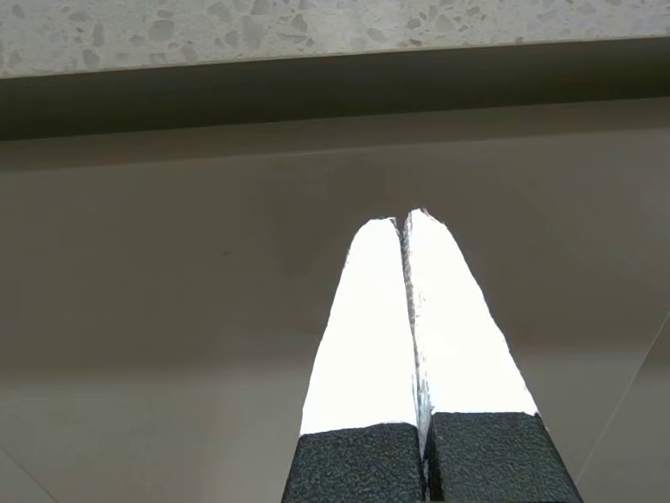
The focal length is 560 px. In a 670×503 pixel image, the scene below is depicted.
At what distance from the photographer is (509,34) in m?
0.113

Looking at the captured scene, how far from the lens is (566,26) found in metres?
0.112

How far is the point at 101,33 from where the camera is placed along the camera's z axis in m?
0.111

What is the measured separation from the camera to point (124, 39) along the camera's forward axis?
4.40 inches
